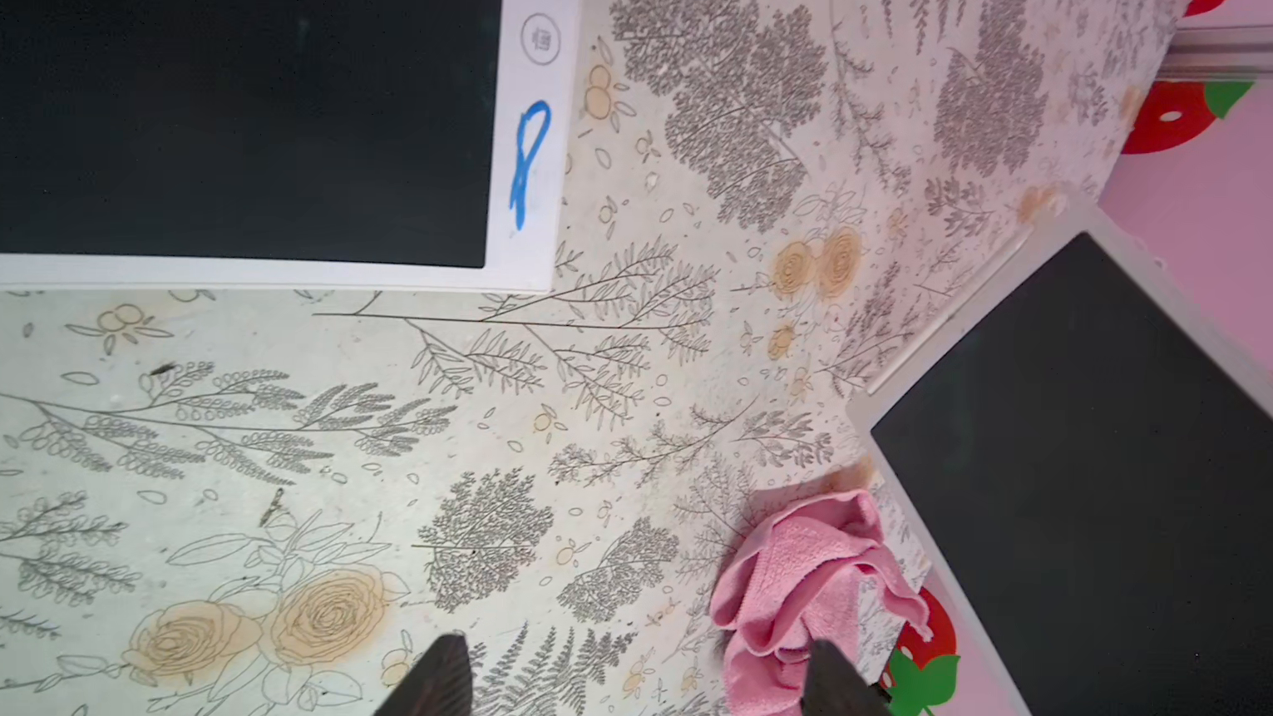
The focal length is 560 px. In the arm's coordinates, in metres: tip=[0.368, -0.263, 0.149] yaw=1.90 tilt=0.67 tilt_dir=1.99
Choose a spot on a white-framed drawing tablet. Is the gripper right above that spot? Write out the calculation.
White-framed drawing tablet: at (1166, 534)
Where the gripper would land: (410, 368)
Offset right in the image ≈ 0.220 m
Offset up in the image ≈ -0.066 m
Image right, in the arm's axes = (cos(yaw), sin(yaw)) = (cos(1.90), sin(1.90)) = (-0.323, 0.946)
Image up, in the arm's axes = (-sin(yaw), cos(yaw)) = (-0.946, -0.323)
Move = offset right × image right + offset up × image up = 0.220 × (-0.323, 0.946) + (-0.066) × (-0.946, -0.323) = (-0.009, 0.229) m
Goal = tip + move = (0.368, -0.263) + (-0.009, 0.229) = (0.359, -0.034) m
Distance to move = √((-0.009)² + 0.229²) = 0.229 m
Lined up (within 0.02 m)? 0.229 ≥ 0.02, so no
